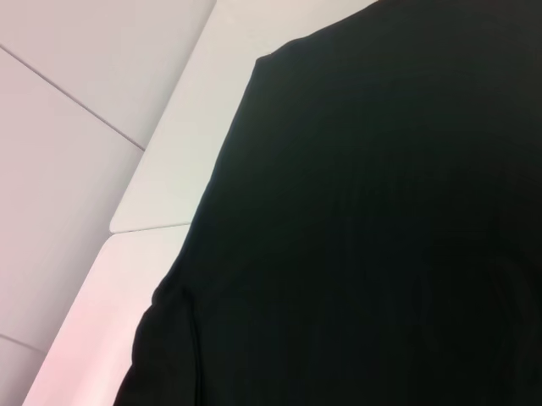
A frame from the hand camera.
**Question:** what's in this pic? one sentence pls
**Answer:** A very dark piece of fabric, likely a garment, lying on a white surface.

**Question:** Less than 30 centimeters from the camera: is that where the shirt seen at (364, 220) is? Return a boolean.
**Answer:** False

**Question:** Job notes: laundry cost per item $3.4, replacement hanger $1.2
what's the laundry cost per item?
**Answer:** $3.4

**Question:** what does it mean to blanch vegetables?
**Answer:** Boil briefly, then chill in ice water

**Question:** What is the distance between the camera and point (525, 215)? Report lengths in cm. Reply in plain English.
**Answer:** Close to 38 centimeters.

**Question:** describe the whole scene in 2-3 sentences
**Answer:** A very dark cloth item, probably a garment, fills most of the view and lies spread out on a white surface. The white surface has a seam with rounded corners, like two tabletops pushed together. Past its edge on the left is a pale area with thin straight lines, like floor tiles.

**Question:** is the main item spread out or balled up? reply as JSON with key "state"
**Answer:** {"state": "spread out"}

